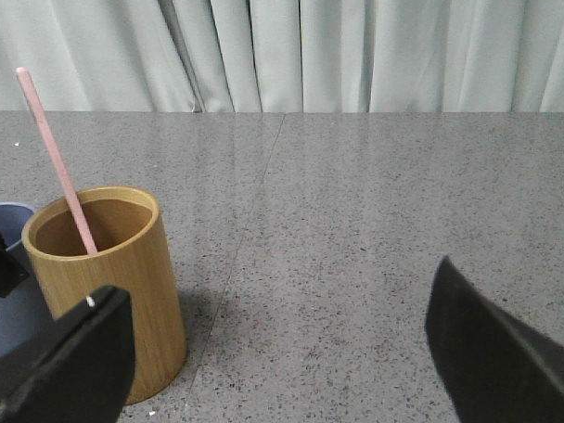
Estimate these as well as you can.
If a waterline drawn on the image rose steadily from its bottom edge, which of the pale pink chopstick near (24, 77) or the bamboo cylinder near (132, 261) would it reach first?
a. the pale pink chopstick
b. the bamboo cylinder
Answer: b
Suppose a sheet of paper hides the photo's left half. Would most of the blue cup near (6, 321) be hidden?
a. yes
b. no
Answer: a
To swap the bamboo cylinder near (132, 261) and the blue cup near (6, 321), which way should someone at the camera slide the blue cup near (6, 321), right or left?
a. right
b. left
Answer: a
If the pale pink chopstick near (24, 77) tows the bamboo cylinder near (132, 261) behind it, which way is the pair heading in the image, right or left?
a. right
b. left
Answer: b
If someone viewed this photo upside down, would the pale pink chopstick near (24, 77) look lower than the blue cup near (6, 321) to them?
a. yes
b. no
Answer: a
